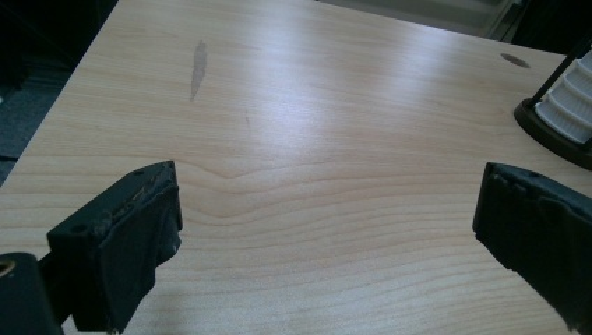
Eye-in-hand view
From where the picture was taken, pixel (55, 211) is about 12.1cm away.
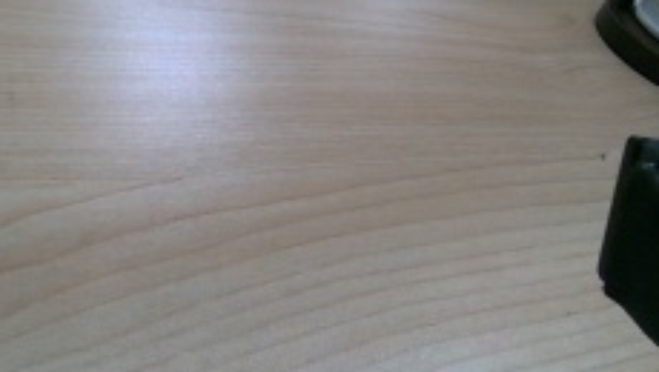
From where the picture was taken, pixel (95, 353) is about 12.4cm away.
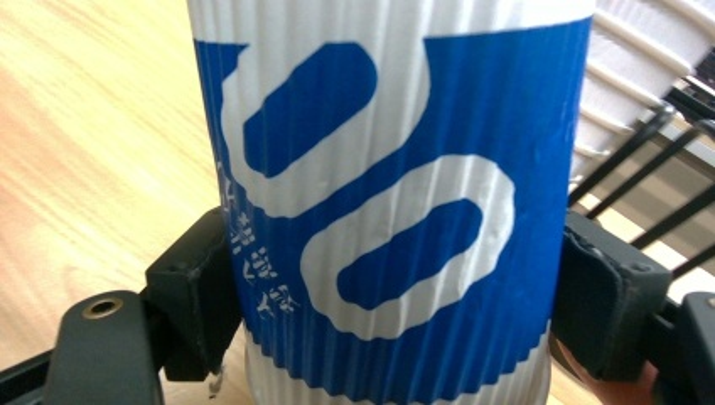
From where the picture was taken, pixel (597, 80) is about 15.9cm away.
